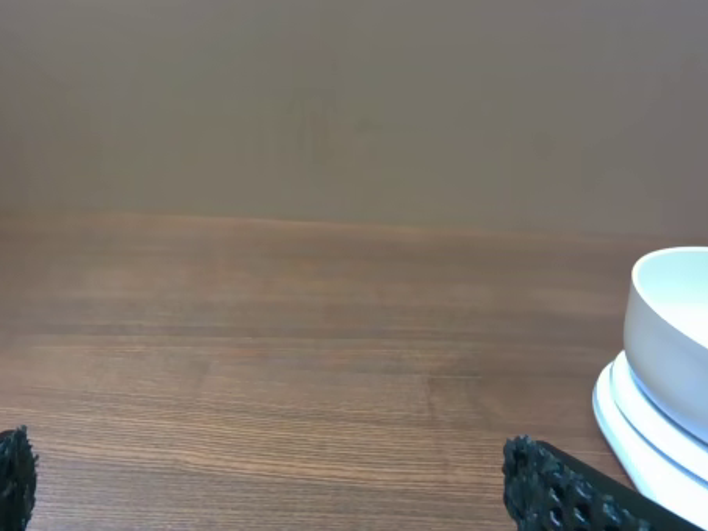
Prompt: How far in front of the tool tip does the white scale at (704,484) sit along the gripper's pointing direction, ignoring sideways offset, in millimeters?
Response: I'd say 121 mm.

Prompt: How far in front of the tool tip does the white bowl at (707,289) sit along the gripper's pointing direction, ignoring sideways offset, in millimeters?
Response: I'd say 235 mm.

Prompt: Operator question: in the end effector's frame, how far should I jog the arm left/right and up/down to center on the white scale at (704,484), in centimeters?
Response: Move 22.3 cm to the right and 14.0 cm down.

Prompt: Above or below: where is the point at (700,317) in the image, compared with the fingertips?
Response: In the image, the point at (700,317) is above the fingertips.

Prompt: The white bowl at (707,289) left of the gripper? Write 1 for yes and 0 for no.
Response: 0

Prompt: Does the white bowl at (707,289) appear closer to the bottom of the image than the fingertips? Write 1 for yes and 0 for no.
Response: 0.

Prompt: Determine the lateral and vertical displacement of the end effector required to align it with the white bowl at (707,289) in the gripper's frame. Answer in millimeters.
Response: The sideways and vertical offset from the gripper's axis to the white bowl at (707,289) is 290 mm to the right and 83 mm down.

